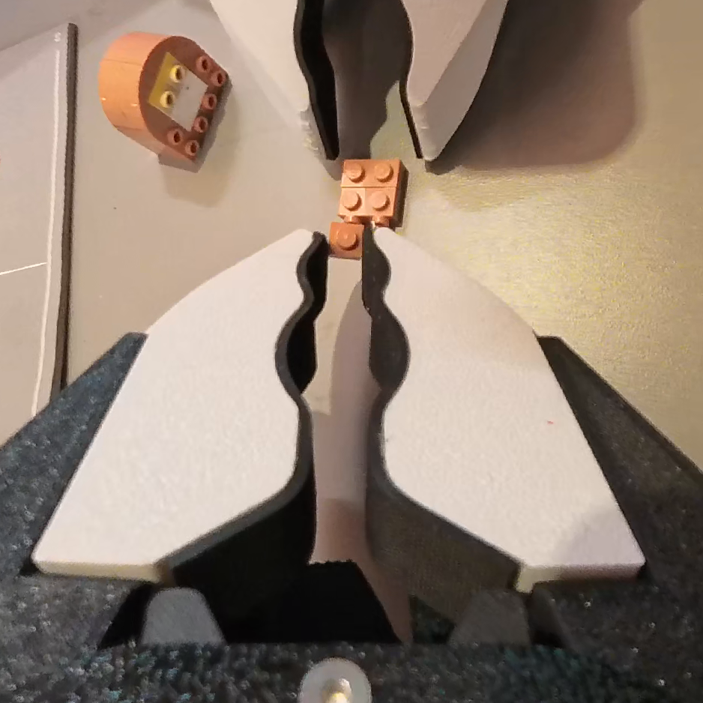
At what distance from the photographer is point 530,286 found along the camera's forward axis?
14.6 cm

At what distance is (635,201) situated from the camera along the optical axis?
5.46 inches

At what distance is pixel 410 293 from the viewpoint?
0.340 ft

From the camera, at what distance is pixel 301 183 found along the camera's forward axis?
0.172m

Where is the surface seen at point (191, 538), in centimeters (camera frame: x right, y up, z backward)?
(-1.7, -2.0, -6.8)

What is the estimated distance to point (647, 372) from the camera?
0.135 metres

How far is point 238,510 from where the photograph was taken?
0.230ft

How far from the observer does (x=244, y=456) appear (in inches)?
3.01

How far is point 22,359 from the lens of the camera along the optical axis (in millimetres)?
199

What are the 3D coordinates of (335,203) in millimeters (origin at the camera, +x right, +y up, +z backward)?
(-4, 43, -167)

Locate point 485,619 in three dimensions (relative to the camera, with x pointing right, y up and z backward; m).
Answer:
(0.013, -0.025, -0.061)

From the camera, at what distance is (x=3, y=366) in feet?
0.662
